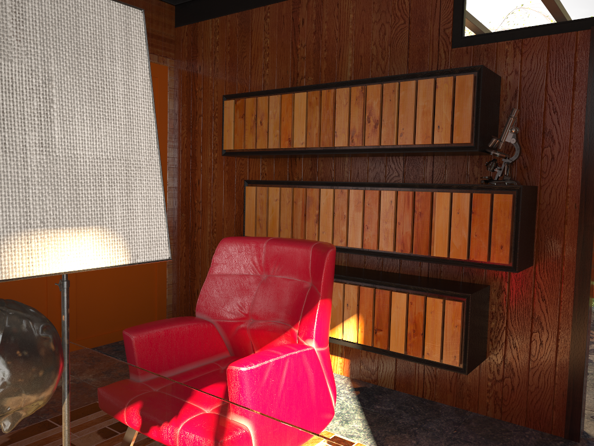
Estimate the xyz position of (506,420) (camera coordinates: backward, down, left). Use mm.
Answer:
(-2637, 1009, -1072)

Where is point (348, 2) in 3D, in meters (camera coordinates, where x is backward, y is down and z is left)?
(-3.08, -1.32, -0.31)

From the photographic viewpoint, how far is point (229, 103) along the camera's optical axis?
3.26 meters

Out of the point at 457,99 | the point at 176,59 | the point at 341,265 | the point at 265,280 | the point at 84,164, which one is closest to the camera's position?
the point at 84,164

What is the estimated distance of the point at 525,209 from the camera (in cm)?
232

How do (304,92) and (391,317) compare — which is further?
(304,92)

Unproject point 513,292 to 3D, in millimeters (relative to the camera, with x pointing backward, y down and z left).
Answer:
(-2586, 351, -1089)

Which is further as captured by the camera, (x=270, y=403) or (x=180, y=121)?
(x=180, y=121)

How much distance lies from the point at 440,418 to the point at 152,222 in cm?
248

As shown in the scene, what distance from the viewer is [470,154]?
2571 mm

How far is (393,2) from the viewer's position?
290 centimetres

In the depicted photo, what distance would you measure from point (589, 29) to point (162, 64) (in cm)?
288

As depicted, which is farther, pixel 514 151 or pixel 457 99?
pixel 514 151

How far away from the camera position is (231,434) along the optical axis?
1.12 m

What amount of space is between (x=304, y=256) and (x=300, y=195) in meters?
0.97

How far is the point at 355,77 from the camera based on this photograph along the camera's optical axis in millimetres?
3072

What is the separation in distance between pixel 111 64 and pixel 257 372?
1146 mm

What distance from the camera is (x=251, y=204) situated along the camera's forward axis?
319 centimetres

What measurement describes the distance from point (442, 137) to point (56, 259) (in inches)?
87.0

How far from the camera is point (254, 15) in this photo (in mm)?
3519

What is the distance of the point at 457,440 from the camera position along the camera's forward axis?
2.42 meters

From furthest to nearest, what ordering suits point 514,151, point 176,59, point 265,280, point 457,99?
point 176,59 > point 514,151 > point 457,99 > point 265,280

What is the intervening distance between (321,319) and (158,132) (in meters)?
2.66
